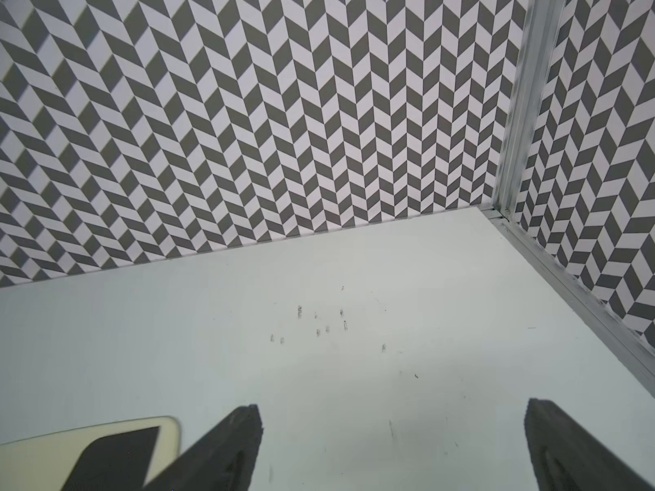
fingertip distance (the blade located at (117, 451)) = 273 millimeters
the board located at (168, 430) left-right relation to gripper = left
TCP to the board located at (168, 430) along tool axis = 88 millimeters
Cam-frame fingertip up/down to face the board located at (168, 430) = down
